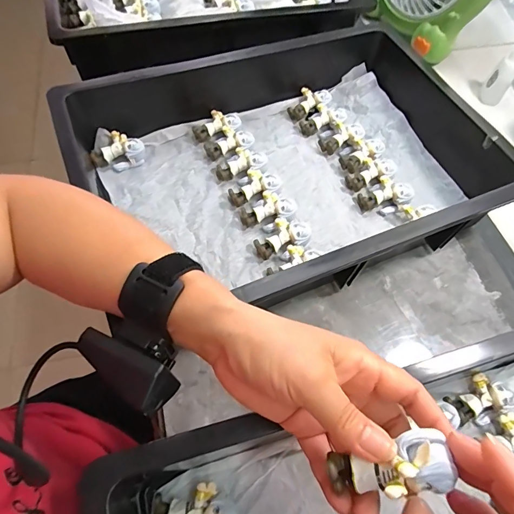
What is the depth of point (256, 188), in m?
0.430
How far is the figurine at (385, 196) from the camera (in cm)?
44.4
